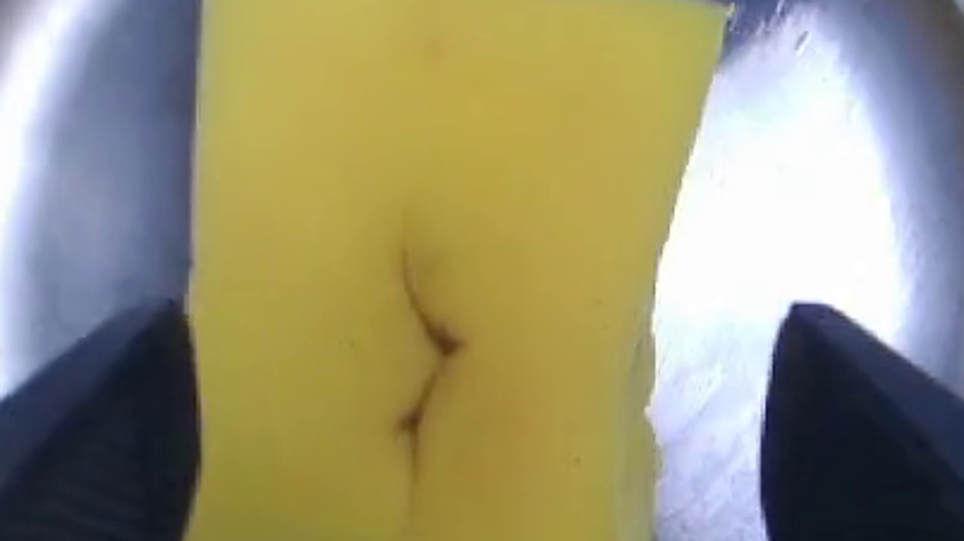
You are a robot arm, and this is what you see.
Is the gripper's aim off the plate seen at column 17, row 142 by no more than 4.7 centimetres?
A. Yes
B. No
B. No

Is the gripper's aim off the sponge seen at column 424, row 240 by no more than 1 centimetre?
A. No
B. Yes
A. No

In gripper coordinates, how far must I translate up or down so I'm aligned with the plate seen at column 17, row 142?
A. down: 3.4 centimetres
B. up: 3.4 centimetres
A. down: 3.4 centimetres

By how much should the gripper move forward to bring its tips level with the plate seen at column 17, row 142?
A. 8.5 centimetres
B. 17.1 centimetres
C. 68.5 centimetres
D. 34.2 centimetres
B. 17.1 centimetres

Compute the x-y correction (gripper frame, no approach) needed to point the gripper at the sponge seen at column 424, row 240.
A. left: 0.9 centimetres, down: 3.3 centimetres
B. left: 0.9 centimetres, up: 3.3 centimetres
A. left: 0.9 centimetres, down: 3.3 centimetres

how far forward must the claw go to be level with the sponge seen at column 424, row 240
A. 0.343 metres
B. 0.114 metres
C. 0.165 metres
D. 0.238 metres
B. 0.114 metres

